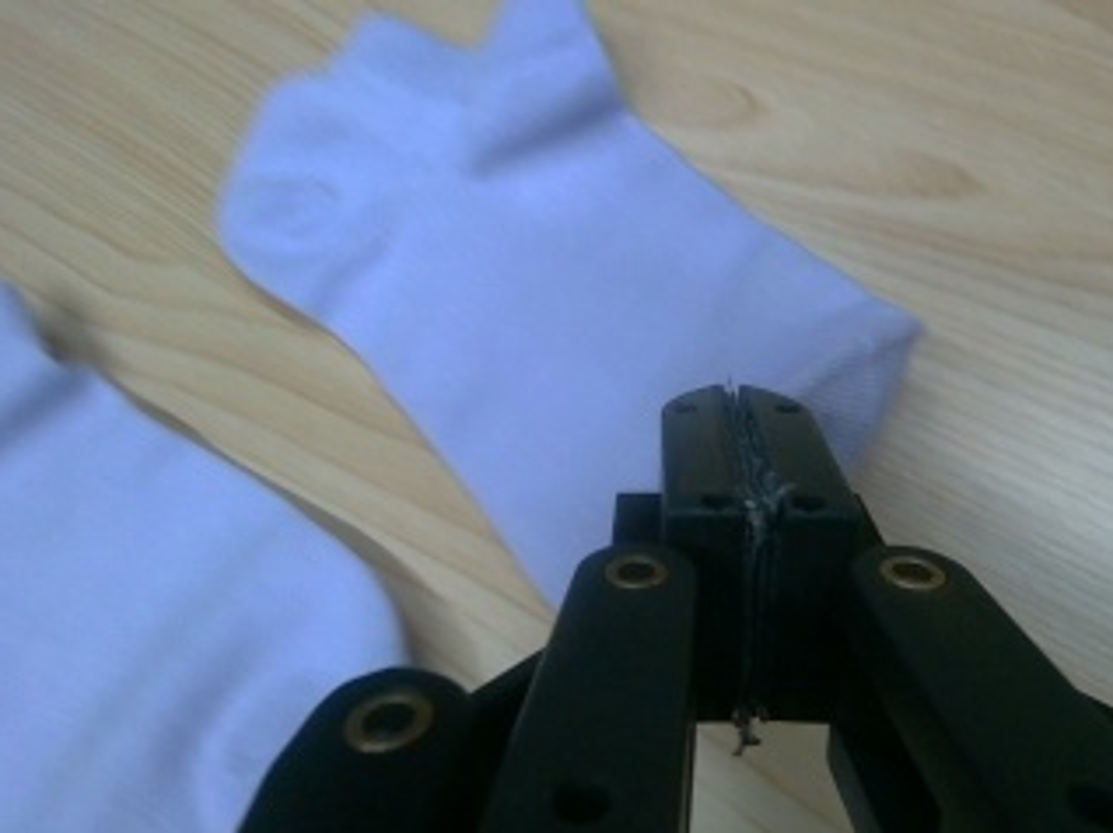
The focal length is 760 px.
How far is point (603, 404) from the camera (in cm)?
15.4
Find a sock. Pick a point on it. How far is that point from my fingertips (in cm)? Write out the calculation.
Where the fingertips would meet: pixel (712, 477), depth ≈ 11.2 cm
Sock: pixel (460, 208), depth ≈ 16.8 cm
Forward = object depth − fingertip depth = 16.8 − 11.2 = 5.6 cm
Right of the fingertips ≈ -5.1 cm
Down from the fingertips ≈ -5.6 cm
Distance = √(forward² + right² + down²) = √(5.6² + (-5.1)² + (-5.6)²) = 9.4 cm
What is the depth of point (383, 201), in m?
0.171
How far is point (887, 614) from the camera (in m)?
0.067
